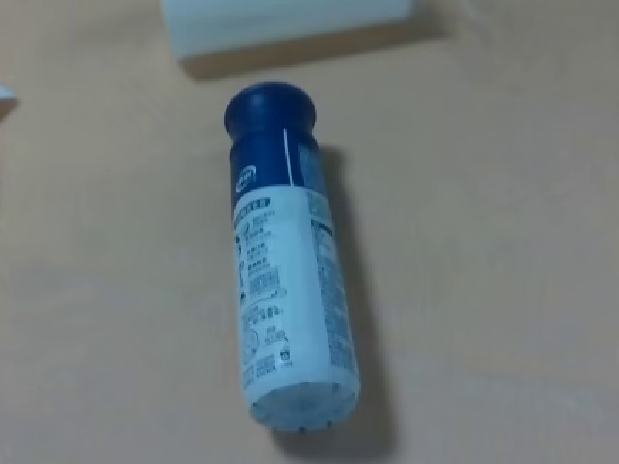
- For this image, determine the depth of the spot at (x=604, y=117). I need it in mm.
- Estimated at 493 millimeters.
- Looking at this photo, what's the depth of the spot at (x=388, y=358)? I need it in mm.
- Depth: 397 millimeters.
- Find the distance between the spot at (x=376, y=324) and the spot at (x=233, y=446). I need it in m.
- About 0.089 meters, straight-line.
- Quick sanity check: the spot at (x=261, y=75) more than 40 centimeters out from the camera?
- Yes.
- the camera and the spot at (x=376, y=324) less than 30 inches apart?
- Yes.
